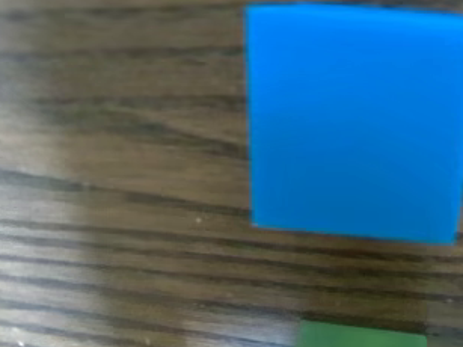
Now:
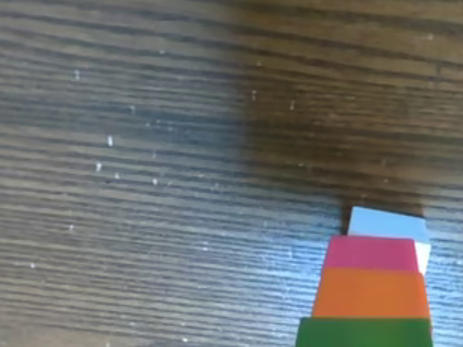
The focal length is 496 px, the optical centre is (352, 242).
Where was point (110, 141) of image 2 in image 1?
out of view
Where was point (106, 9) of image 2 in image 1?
out of view
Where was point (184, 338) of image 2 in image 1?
out of view
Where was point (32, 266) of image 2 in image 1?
out of view
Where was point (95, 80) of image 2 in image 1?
out of view
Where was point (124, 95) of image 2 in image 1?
out of view
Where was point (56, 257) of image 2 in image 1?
out of view
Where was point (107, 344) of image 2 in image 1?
out of view
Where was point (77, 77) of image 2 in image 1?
out of view
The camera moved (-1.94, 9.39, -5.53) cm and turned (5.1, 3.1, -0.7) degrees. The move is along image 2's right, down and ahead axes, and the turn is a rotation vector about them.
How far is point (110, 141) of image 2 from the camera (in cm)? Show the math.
Same point in image 1: out of view, so can't triangulate
Depth ≈ 17.2 cm
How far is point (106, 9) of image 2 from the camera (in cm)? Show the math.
Same point in image 1: out of view, so can't triangulate
Depth ≈ 15.7 cm
